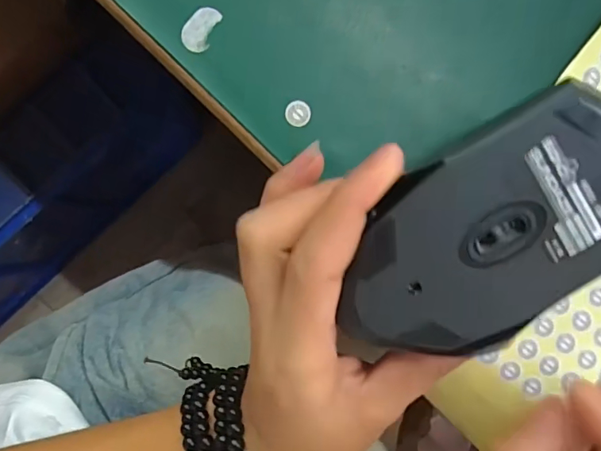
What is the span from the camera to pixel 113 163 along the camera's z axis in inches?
25.52

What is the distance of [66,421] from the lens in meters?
0.300

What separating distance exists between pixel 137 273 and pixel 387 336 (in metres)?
0.300

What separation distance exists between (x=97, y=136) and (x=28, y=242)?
0.201 metres

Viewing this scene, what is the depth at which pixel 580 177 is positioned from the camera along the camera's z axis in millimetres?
157

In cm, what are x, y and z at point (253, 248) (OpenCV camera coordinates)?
(-1.6, 0.8, 16.9)

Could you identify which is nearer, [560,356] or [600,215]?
[600,215]

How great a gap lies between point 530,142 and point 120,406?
27.9 cm

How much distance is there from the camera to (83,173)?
2.001 ft

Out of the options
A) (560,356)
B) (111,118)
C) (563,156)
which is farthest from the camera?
(111,118)

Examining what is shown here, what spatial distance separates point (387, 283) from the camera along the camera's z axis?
16.1cm

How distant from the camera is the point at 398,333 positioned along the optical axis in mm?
163

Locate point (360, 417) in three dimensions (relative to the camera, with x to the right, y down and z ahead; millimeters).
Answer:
(23, 75, 193)

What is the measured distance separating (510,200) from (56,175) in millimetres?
553

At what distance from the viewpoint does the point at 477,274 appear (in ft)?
0.533

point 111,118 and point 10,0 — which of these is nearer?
point 10,0

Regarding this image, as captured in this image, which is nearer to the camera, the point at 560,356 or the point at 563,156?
the point at 563,156

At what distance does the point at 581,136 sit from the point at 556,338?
92 mm

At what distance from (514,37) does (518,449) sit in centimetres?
25.3

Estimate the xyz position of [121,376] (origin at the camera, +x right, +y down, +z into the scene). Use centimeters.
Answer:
(-11.8, 9.9, 31.9)

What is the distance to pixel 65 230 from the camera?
732 millimetres

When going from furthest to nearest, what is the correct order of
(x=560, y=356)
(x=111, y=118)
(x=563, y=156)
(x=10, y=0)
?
(x=111, y=118) > (x=10, y=0) > (x=560, y=356) > (x=563, y=156)

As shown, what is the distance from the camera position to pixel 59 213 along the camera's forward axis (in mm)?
647
